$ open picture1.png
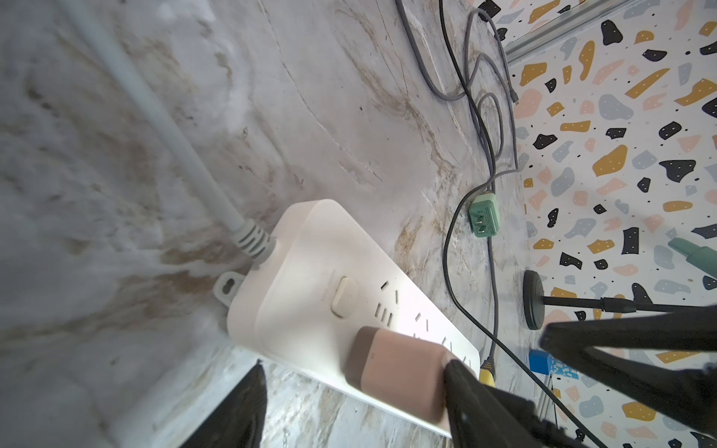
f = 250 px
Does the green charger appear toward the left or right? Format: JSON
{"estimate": "right"}

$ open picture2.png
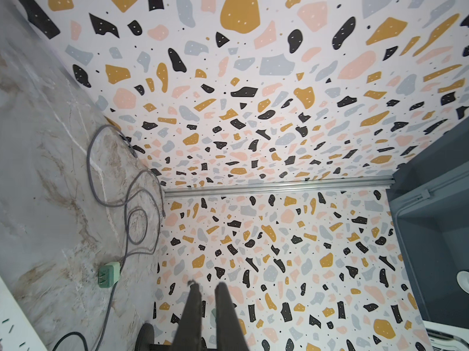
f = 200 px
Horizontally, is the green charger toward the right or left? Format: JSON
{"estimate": "left"}

